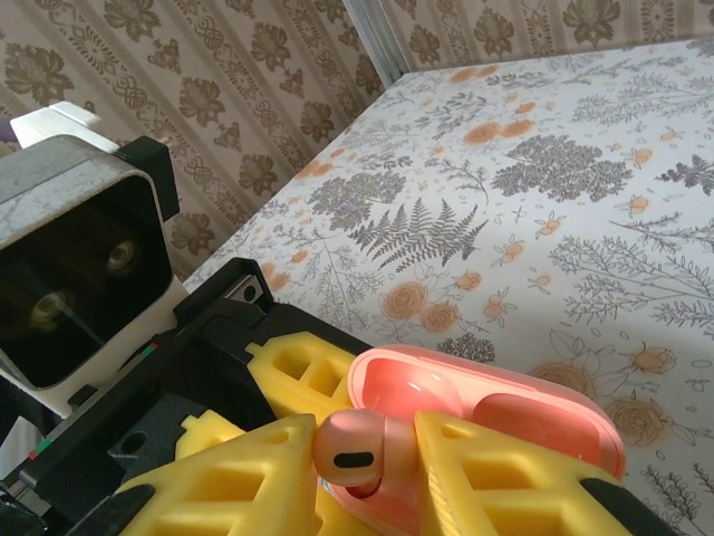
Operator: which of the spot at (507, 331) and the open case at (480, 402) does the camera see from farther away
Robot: The spot at (507, 331) is further.
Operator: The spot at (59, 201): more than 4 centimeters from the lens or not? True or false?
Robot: true
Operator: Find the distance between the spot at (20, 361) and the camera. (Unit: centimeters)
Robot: Looks like 8.7 centimeters.
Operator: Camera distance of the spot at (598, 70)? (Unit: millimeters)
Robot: Close to 468 millimeters.
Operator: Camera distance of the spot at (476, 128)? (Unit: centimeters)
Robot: 51.0 centimeters from the camera.
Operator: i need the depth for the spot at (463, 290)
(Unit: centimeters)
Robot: It's about 35.0 centimeters away.
